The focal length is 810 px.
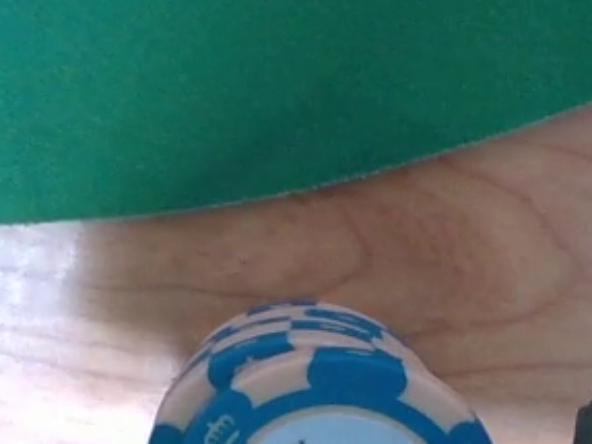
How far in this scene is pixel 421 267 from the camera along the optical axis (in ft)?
0.374

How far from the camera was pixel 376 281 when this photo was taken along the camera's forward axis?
4.53 inches

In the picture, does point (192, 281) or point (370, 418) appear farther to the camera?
point (192, 281)

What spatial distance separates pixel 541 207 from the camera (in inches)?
4.35

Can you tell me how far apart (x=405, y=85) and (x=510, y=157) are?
0.058ft

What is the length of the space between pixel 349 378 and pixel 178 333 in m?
0.035

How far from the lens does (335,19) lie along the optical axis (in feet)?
0.336

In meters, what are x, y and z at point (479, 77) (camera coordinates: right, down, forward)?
(0.024, -0.019, 0.104)

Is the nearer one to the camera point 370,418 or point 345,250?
point 370,418

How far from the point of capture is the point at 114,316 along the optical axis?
4.69 inches

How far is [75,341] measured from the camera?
120mm

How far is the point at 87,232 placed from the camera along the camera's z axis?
4.54 inches

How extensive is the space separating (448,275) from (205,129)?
0.039 m

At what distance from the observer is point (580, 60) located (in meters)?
0.102

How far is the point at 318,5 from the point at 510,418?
0.213 feet

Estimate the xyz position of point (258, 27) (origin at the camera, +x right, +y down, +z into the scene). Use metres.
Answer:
(-0.005, -0.025, 0.103)

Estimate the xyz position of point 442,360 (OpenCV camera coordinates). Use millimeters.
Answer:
(21, 19, 118)

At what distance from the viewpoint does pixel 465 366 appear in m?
0.118

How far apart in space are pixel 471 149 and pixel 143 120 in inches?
1.74

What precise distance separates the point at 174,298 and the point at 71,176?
0.075 ft
